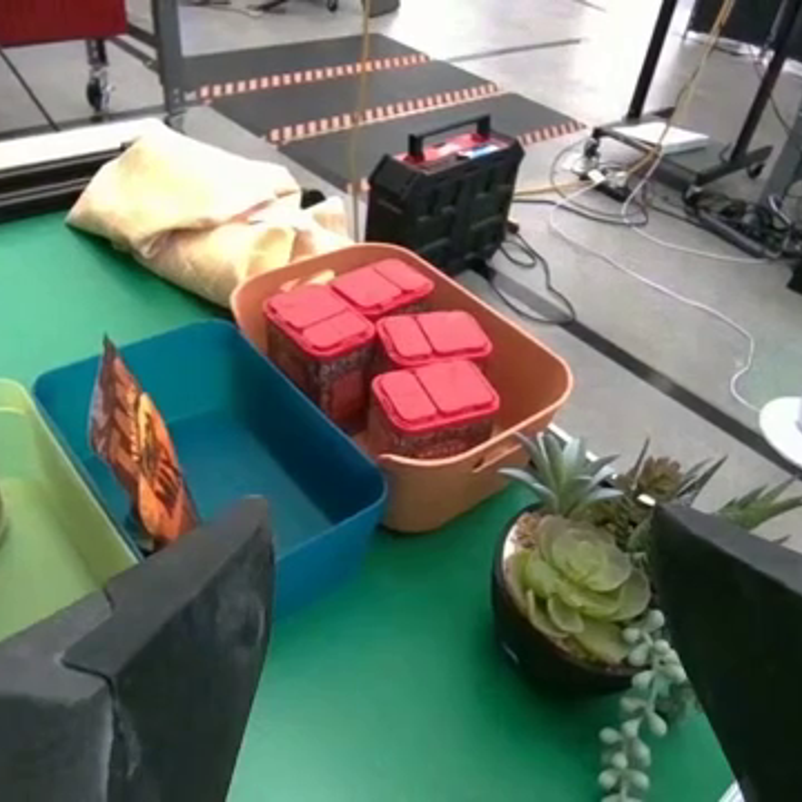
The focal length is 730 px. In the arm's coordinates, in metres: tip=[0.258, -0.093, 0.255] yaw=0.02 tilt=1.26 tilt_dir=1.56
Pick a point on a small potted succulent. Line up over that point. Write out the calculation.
Small potted succulent: pixel (584, 584)
Going straight down, the gripper lands: below the image
Offset right in the image ≈ 0.090 m
Offset up in the image ≈ 0.135 m
Image right, in the arm's axes = (cos(yaw), sin(yaw)) = (cos(0.02), sin(0.02)) = (1.000, 0.020)
Image up, in the arm's axes = (-sin(yaw), cos(yaw)) = (-0.020, 1.000)
Move = offset right × image right + offset up × image up = 0.090 × (1.000, 0.020) + 0.135 × (-0.020, 1.000) = (0.087, 0.137) m
Goal = tip + move = (0.258, -0.093) + (0.087, 0.137) = (0.345, 0.044) m
Length of the move = √(0.087² + 0.137²) = 0.162 m
Lined up already (within 0.02 m)? 0.162 ≥ 0.02, so no
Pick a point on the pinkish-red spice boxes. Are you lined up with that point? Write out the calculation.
Pinkish-red spice boxes: pixel (390, 337)
Going straight down, the gripper lands: below the image
Offset right in the image ≈ -0.002 m
Offset up in the image ≈ 0.294 m
Image right, in the arm's axes = (cos(yaw), sin(yaw)) = (cos(0.02), sin(0.02)) = (1.000, 0.020)
Image up, in the arm's axes = (-sin(yaw), cos(yaw)) = (-0.020, 1.000)
Move = offset right × image right + offset up × image up = -0.002 × (1.000, 0.020) + 0.294 × (-0.020, 1.000) = (-0.008, 0.294) m
Goal = tip + move = (0.258, -0.093) + (-0.008, 0.294) = (0.250, 0.201) m
Length of the move = √((-0.008)² + 0.294²) = 0.294 m
Lined up (within 0.02 m)? 0.294 ≥ 0.02, so no
